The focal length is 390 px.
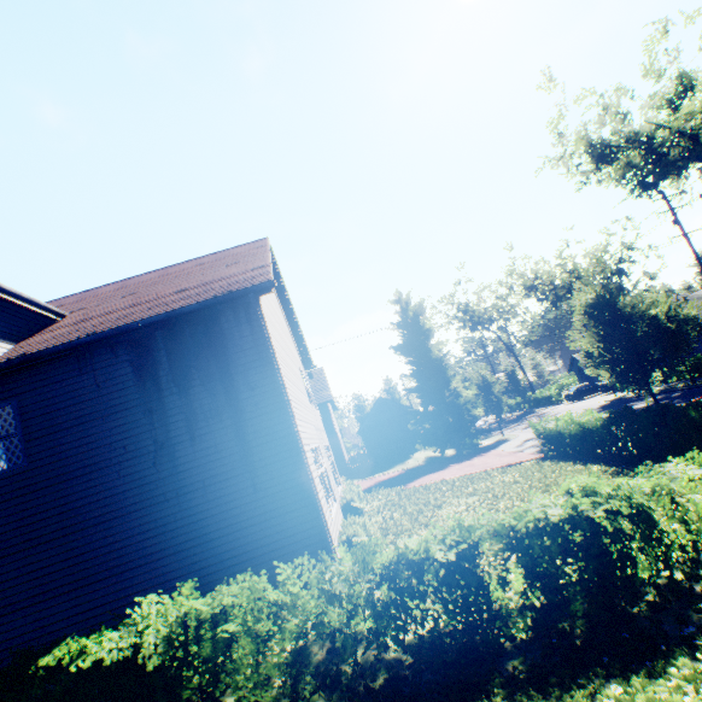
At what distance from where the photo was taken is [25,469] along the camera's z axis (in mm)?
9067

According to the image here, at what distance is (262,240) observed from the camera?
15771mm

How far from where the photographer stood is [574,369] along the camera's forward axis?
56185mm

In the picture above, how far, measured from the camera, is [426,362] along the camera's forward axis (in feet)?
99.8

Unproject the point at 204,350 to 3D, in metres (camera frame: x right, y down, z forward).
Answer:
(-3.60, 0.01, 9.69)

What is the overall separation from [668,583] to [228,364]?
9044mm

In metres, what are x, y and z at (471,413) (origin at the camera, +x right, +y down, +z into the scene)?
(9.57, 4.98, 30.09)

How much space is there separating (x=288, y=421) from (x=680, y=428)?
37.4 ft

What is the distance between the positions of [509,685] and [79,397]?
1017 centimetres

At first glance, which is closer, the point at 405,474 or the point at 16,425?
the point at 16,425

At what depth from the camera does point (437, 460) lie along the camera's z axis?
3042 centimetres

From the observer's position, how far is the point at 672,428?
1126 centimetres

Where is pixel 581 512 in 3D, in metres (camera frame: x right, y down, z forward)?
(3.16, 2.21, 5.08)

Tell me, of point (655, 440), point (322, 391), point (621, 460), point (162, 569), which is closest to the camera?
point (162, 569)

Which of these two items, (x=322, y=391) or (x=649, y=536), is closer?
(x=649, y=536)

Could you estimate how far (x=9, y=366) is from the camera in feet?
30.3

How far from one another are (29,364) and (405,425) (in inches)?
1217

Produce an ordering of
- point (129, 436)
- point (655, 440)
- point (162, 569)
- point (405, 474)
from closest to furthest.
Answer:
point (162, 569)
point (129, 436)
point (655, 440)
point (405, 474)

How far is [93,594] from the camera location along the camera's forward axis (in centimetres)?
844

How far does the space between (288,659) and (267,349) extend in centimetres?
634

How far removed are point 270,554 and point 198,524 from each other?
70.3 inches

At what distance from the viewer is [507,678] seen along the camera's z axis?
404 cm
